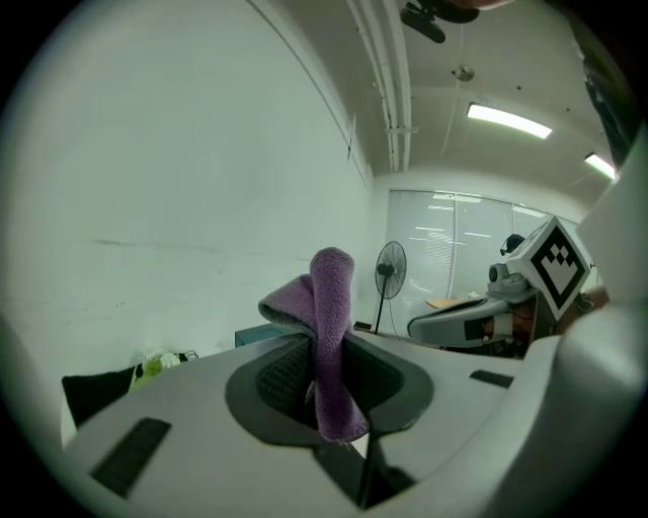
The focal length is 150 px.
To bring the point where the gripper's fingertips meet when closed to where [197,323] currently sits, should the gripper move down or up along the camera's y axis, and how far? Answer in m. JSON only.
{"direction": "down", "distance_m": 0.130}

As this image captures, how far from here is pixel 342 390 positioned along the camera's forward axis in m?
0.091

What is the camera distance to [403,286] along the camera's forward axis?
7.188 ft

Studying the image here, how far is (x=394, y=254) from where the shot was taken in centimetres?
192.6

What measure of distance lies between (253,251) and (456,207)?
2.790 m

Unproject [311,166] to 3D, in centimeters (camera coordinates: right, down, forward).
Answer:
(-7.3, -51.8, 77.1)

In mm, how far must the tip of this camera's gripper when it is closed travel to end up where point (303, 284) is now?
42

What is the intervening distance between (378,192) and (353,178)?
1.108m

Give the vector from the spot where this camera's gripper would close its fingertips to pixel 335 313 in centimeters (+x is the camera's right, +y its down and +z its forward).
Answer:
(0.0, -1.7, -1.0)

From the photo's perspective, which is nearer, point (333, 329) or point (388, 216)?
point (333, 329)

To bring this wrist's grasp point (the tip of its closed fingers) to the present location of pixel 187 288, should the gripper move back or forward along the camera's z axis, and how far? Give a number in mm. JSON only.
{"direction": "forward", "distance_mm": 210}

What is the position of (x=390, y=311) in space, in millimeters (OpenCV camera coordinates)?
(1046, 826, 2248)

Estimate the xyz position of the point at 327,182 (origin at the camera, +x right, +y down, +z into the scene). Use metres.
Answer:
(0.021, -0.521, 0.969)

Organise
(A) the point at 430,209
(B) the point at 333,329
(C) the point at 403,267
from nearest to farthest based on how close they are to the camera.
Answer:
(B) the point at 333,329, (C) the point at 403,267, (A) the point at 430,209

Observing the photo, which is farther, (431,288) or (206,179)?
(431,288)

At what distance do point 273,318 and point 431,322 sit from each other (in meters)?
0.147

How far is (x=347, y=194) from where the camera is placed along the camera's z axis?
4.390 feet

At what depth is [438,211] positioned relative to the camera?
1.998 metres

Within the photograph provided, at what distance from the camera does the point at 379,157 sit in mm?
2335

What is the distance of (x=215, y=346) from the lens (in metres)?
0.388

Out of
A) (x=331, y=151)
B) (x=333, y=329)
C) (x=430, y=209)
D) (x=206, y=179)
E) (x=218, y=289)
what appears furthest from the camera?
(x=430, y=209)

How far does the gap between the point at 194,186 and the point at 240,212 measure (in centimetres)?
16.3

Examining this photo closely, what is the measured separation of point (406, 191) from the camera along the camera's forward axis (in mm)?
2190

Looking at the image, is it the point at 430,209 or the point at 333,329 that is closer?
the point at 333,329

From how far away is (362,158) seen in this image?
1743 millimetres

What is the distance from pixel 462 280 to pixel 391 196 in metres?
1.734

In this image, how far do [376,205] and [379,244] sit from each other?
2.126 ft
